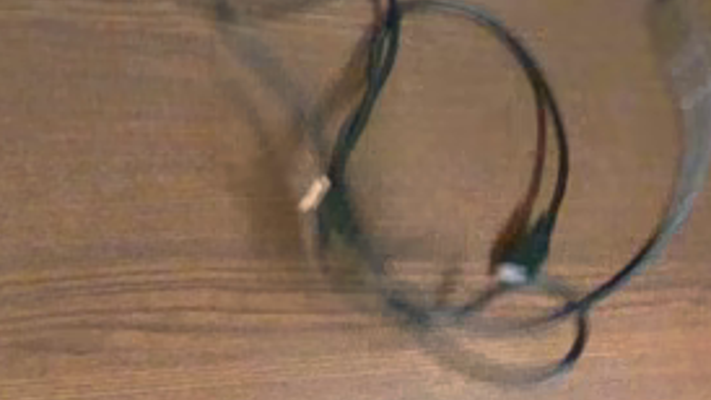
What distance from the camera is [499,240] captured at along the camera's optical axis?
0.52m

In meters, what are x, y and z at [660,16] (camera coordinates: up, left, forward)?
(0.126, -0.209, 0.648)

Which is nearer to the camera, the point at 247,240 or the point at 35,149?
the point at 35,149

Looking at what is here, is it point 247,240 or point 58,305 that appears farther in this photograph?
point 247,240

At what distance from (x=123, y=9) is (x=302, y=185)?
13.4cm

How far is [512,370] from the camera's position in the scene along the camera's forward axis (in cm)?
49.4

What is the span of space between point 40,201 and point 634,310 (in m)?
0.37

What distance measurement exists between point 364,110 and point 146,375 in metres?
0.20

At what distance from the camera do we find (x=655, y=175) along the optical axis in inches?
23.51

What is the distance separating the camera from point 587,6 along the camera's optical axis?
2.018 feet

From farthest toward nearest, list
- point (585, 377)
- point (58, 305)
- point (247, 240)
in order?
point (585, 377) → point (247, 240) → point (58, 305)

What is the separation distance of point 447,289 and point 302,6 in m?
0.18

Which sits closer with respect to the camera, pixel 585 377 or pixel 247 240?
pixel 247 240

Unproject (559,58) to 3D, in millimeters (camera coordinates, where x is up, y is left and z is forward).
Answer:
(90, -129, 588)

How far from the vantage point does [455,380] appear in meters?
0.47

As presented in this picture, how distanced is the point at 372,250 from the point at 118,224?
143 millimetres

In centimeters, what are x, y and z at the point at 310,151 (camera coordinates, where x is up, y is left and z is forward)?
(2.6, 2.7, 47.3)

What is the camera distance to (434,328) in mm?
477

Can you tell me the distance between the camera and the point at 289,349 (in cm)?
43.0

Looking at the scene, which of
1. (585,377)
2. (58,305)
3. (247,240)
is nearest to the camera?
(58,305)

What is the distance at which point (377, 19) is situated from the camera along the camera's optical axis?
1.725 ft

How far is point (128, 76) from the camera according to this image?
434mm
